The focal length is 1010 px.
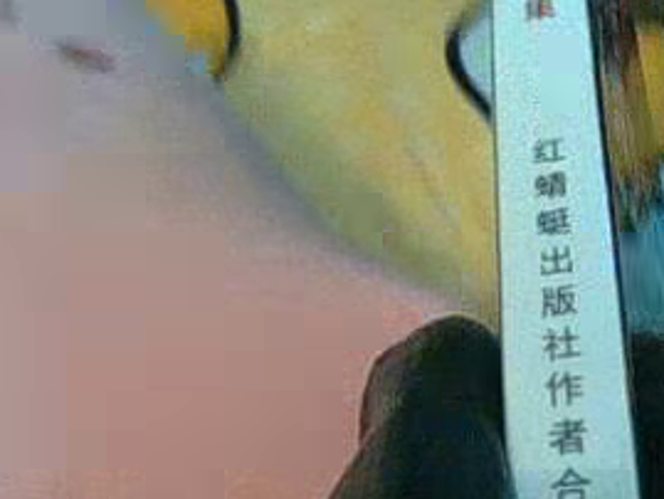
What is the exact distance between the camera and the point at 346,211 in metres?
0.331

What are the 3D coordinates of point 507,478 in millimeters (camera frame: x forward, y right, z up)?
(70, 12, -16)

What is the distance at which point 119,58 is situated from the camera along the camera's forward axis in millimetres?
275

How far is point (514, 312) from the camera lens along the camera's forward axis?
7.9 cm

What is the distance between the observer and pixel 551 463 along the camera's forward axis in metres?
0.071

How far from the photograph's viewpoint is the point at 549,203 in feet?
0.274

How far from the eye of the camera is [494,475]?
6.9 cm

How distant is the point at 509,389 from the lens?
7.5 centimetres

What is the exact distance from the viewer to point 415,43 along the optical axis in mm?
396

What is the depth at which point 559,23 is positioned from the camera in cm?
9.5

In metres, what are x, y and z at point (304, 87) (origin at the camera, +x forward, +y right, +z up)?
(0.391, -0.010, 0.062)
